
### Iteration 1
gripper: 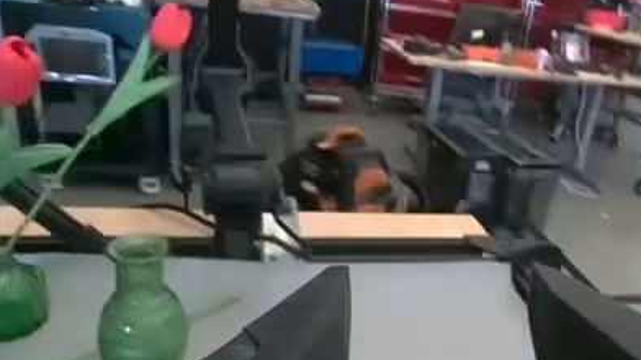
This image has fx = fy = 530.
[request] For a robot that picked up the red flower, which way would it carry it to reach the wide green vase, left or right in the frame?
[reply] right
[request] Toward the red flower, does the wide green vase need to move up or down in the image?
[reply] up
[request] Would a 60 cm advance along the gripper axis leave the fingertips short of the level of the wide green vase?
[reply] no

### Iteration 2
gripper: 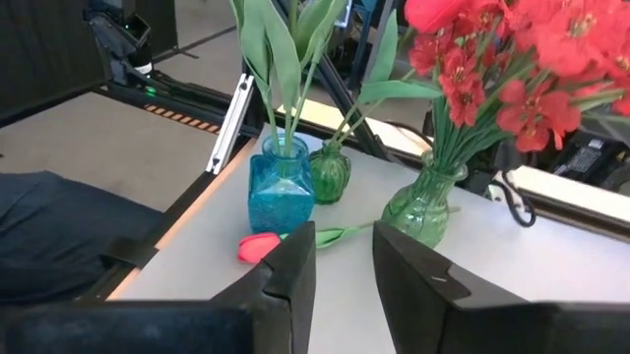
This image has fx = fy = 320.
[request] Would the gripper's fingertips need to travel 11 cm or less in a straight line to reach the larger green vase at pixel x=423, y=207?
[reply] no
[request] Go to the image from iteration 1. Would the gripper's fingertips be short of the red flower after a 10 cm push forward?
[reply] yes
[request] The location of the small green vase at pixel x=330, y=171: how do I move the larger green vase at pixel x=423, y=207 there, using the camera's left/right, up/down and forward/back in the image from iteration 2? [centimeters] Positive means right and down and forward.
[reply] -9.9, -4.1, 7.1
